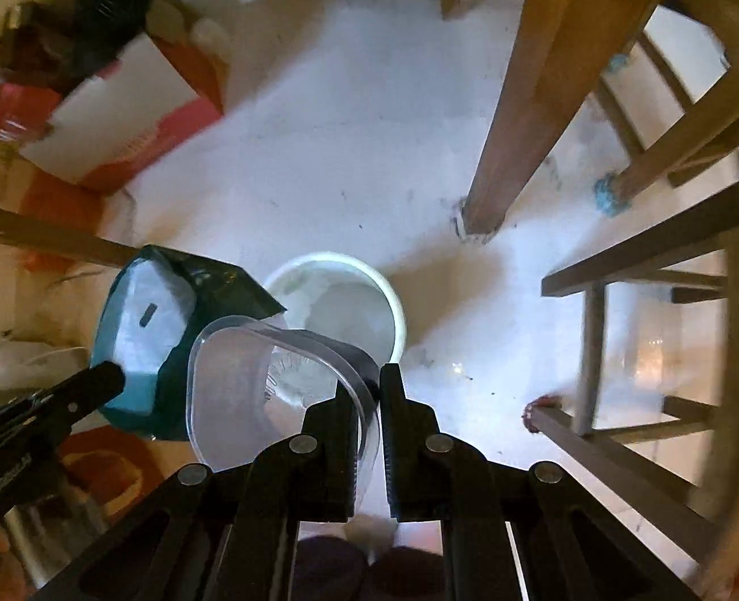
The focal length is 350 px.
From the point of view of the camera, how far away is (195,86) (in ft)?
1.678

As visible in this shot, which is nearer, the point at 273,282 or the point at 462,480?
the point at 462,480

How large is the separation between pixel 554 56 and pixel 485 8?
70.1 cm

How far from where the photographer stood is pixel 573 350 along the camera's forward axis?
1.663ft

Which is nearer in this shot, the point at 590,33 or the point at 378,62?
the point at 590,33

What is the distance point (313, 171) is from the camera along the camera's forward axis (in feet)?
1.924

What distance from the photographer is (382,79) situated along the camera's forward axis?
0.584 m

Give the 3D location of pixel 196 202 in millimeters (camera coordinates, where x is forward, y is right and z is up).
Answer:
(617, -342, 192)

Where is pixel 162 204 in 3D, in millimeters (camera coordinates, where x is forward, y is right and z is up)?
(632, -438, 199)

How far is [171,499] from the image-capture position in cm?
5.6

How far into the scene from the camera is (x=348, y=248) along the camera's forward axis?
0.567 metres

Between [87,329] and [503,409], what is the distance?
2.931 ft

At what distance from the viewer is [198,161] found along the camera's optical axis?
627mm

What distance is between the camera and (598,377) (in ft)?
1.061

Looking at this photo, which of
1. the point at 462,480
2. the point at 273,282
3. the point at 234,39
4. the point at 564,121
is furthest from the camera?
the point at 234,39

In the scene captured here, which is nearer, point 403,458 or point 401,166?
point 403,458

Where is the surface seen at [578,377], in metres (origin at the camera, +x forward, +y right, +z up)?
(0.503, 0.348, -0.130)

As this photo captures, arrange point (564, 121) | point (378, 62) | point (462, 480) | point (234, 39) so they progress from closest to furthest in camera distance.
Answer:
point (462, 480), point (564, 121), point (378, 62), point (234, 39)

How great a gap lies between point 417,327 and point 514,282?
17.2cm

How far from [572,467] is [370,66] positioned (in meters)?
0.856

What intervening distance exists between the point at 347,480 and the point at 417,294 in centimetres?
48.4

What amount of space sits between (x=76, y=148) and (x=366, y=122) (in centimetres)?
58.8

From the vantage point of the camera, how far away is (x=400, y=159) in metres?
0.567
